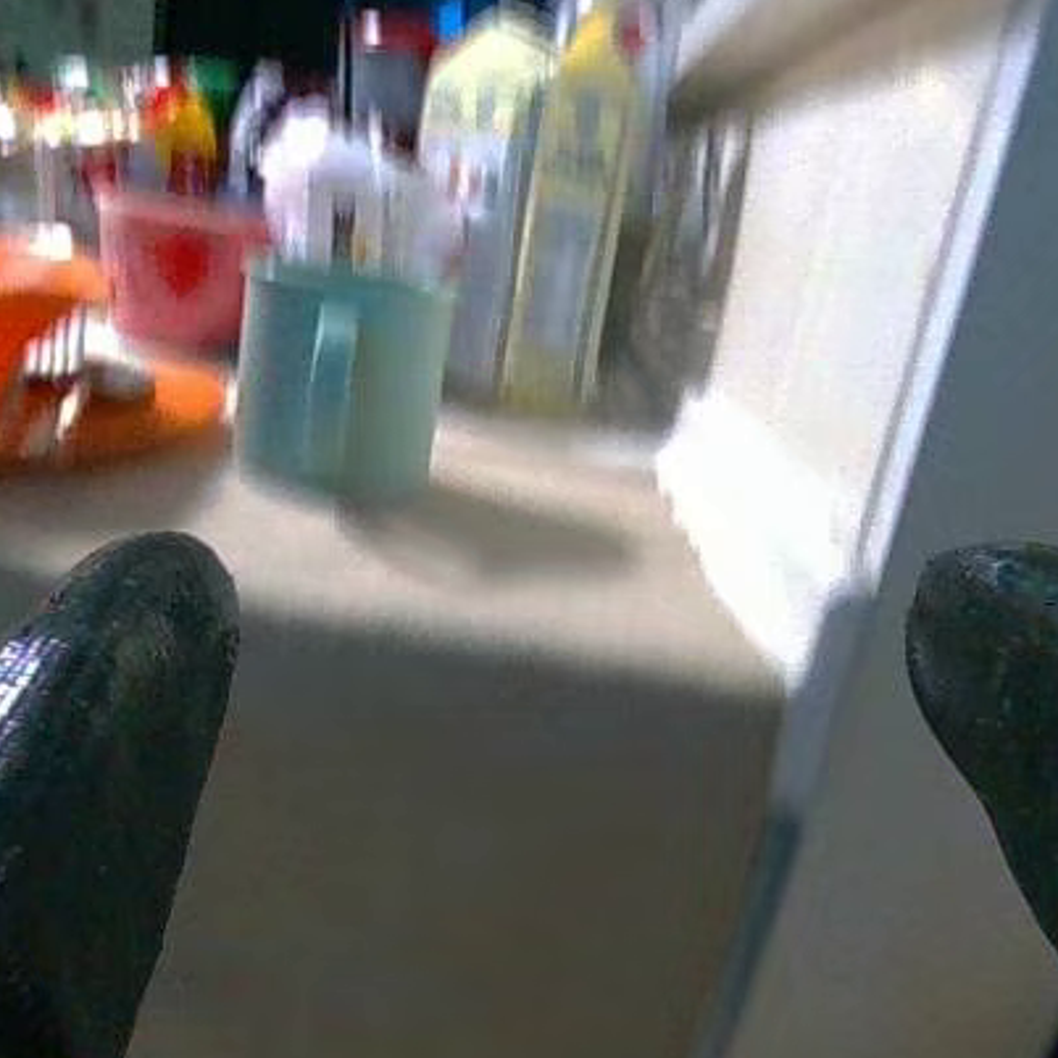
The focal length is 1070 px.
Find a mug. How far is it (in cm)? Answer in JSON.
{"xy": [343, 346], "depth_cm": 36.9}
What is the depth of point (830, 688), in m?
0.305
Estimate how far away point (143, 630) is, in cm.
8.0
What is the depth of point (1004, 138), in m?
0.254
